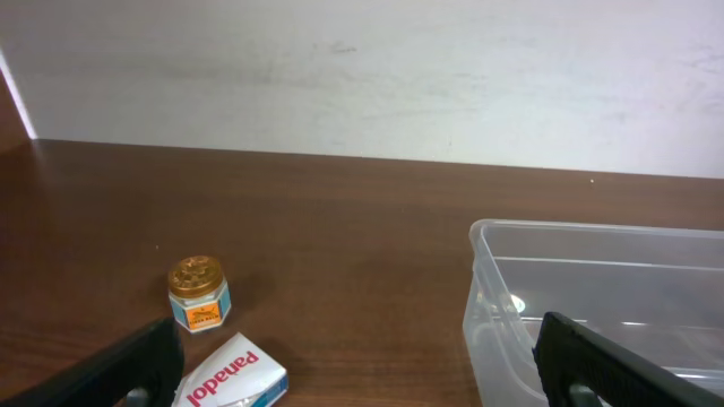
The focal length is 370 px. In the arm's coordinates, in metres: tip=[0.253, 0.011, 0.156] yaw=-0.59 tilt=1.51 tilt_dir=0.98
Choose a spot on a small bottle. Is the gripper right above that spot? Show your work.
Small bottle: at (199, 299)
Spot straight below the gripper: below the image
Offset right in the image ≈ -0.113 m
Offset up in the image ≈ 0.135 m
Image right, in the arm's axes = (cos(yaw), sin(yaw)) = (cos(-0.59), sin(-0.59)) = (0.831, -0.556)
Image up, in the arm's axes = (-sin(yaw), cos(yaw)) = (0.556, 0.831)
Move = offset right × image right + offset up × image up = -0.113 × (0.831, -0.556) + 0.135 × (0.556, 0.831) = (-0.019, 0.175) m
New position = tip + move = (0.253, 0.011) + (-0.019, 0.175) = (0.234, 0.186) m
Length of the move = √((-0.019)² + 0.175²) = 0.176 m
Lined up (within 0.02 m)? 0.176 ≥ 0.02, so no
